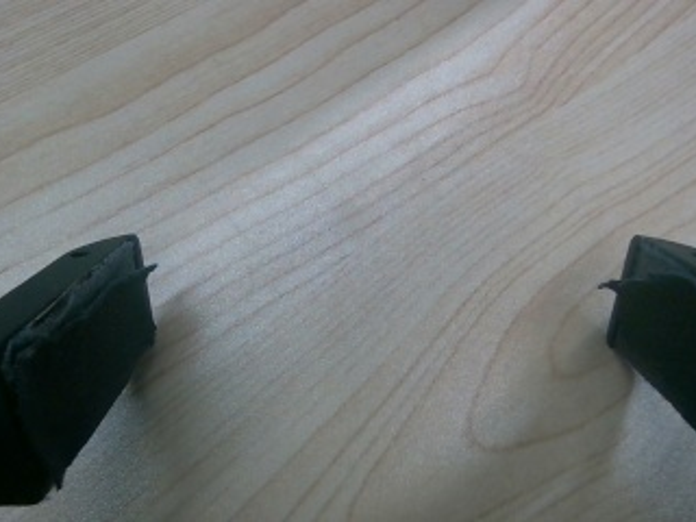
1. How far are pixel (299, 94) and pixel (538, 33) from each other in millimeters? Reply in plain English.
The Euclidean distance from pixel (299, 94) to pixel (538, 33) measures 69 millimeters.
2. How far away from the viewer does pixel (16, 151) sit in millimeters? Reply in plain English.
In camera coordinates, pixel (16, 151) has a depth of 111 millimeters.
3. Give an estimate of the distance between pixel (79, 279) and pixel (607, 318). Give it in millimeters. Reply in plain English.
Measured in 3D, the distance from pixel (79, 279) to pixel (607, 318) is 101 millimeters.
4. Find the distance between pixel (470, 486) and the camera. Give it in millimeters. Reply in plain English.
From the viewpoint of this photo, pixel (470, 486) is 88 millimeters away.
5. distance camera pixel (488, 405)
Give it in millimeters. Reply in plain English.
Pixel (488, 405) lies at roughly 94 millimeters from the camera.
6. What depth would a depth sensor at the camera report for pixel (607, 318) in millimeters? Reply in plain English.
The camera's distance to pixel (607, 318) comes out to 101 millimeters.
